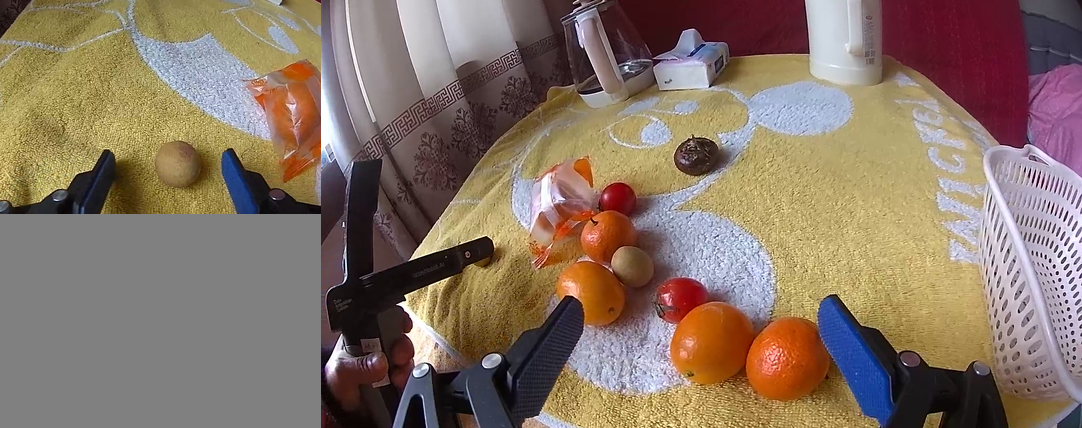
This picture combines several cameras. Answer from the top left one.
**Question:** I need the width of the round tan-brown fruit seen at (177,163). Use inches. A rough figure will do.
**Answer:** 1 inch.

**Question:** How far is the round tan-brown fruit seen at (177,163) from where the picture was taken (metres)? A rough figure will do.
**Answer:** 0.11 metres.

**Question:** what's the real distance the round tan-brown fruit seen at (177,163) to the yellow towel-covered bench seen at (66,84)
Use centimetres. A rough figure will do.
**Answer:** 11 centimetres.

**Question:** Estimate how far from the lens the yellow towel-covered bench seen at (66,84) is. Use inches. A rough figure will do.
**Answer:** 6 inches.

